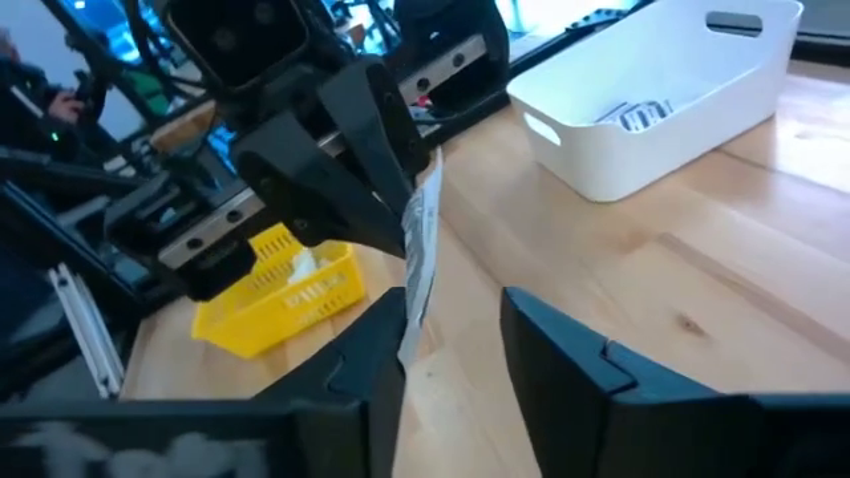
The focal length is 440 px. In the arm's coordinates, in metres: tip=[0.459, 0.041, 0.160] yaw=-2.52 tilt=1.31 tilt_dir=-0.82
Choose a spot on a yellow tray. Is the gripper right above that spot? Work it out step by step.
Yellow tray: pixel (263, 310)
Going straight down, the gripper lands at: (465, 311)
Error right in the image ≈ -0.209 m
Error up in the image ≈ 0.172 m
Image right, in the arm's axes = (cos(yaw), sin(yaw)) = (cos(-2.52), sin(-2.52)) = (-0.813, -0.582)
Image up, in the arm's axes = (-sin(yaw), cos(yaw)) = (0.582, -0.813)
Move = error right × image right + error up × image up = -0.209 × (-0.813, -0.582) + 0.172 × (0.582, -0.813) = (0.270, -0.018) m
Goal = tip + move = (0.459, 0.041) + (0.270, -0.018) = (0.729, 0.023) m
Length of the move = √(0.270² + (-0.018)²) = 0.271 m
Lined up (within 0.02 m)? 0.271 ≥ 0.02, so no
